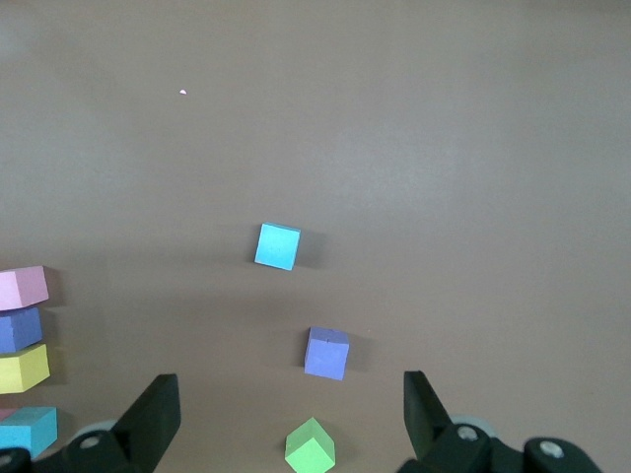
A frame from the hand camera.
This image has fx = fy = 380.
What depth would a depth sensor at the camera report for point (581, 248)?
63.0 centimeters

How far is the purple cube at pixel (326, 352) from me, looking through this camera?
59.5 centimeters

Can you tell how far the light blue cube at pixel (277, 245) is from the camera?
58.1 centimeters

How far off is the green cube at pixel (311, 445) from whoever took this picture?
60.9 centimeters

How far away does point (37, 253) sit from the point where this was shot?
64.7 centimeters

